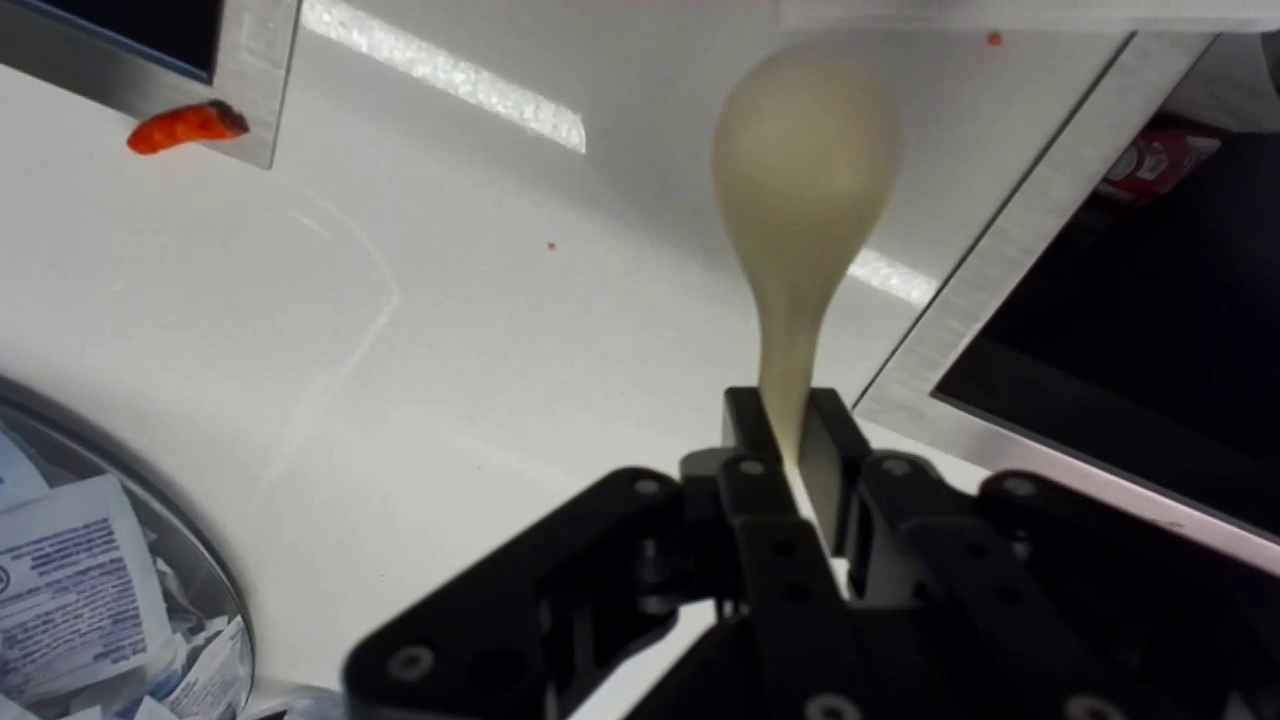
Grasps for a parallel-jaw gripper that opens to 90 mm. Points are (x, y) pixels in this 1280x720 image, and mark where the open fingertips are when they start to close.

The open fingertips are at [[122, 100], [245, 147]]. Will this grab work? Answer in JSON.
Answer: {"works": false, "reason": "slips"}

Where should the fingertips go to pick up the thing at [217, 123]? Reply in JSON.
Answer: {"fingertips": [[155, 60], [211, 182]]}

